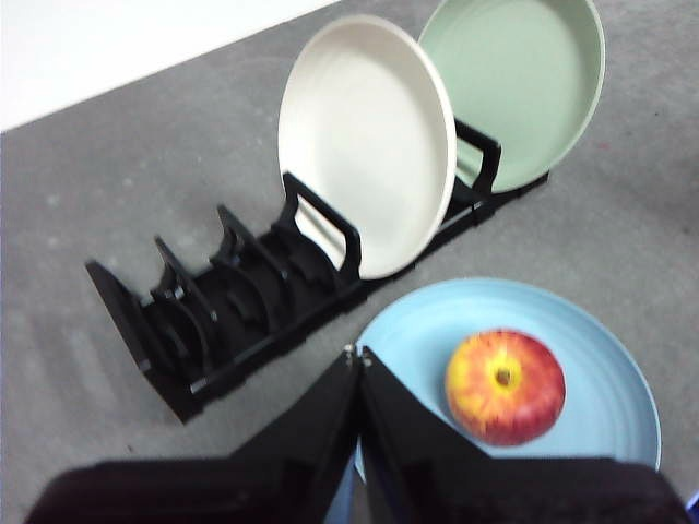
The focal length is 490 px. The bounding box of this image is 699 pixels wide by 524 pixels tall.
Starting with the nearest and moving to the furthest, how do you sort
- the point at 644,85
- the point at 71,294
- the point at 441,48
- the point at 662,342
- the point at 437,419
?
the point at 437,419 < the point at 662,342 < the point at 71,294 < the point at 441,48 < the point at 644,85

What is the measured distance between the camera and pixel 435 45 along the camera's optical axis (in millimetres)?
497

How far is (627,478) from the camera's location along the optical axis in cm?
5.4

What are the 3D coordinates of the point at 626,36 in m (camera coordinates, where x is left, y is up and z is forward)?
(-0.363, 0.306, 0.674)

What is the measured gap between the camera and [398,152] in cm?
38.8

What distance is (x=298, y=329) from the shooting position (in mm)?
389

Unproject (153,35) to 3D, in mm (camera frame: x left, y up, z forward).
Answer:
(285, 317, 696)

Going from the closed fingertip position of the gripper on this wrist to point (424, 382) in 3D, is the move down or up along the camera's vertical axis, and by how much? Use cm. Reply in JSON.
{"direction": "down", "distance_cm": 6.1}

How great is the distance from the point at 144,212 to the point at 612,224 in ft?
1.513

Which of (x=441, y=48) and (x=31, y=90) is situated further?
(x=31, y=90)

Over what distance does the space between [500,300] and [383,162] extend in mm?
147

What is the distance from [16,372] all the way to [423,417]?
16.85 inches

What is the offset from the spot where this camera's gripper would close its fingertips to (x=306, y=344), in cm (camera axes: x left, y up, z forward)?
(4.1, -3.9, 26.5)

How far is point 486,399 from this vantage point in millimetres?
298

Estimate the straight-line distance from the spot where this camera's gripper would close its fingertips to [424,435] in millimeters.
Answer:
49

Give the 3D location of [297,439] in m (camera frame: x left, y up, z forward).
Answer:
(0.010, -0.030, 0.084)

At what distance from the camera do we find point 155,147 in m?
0.599

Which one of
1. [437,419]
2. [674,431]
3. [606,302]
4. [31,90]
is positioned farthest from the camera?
[31,90]

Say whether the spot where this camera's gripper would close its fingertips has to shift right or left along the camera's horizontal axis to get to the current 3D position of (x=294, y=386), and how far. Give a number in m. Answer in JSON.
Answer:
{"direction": "left", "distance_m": 0.048}

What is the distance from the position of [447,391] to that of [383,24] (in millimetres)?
257

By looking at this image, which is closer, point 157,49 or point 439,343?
point 439,343

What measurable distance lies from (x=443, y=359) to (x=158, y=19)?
617mm

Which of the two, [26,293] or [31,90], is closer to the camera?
[26,293]

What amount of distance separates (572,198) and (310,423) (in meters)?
0.459

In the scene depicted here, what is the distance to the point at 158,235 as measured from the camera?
1.632ft

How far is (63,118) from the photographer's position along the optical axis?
0.664m

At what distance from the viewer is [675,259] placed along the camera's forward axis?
0.423m
